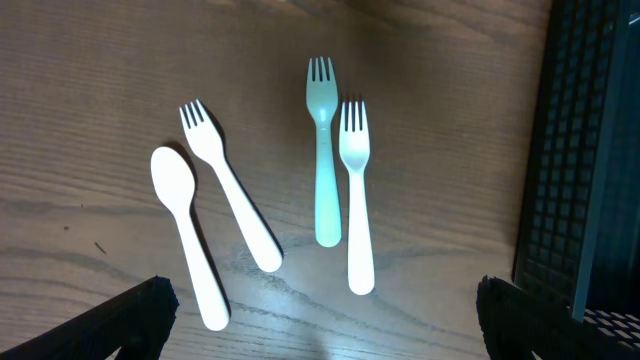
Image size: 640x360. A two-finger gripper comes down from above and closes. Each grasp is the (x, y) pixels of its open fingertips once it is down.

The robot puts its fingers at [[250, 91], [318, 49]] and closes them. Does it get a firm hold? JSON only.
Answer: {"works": false, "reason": "misses"}

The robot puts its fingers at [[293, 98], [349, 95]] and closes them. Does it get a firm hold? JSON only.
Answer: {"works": true}

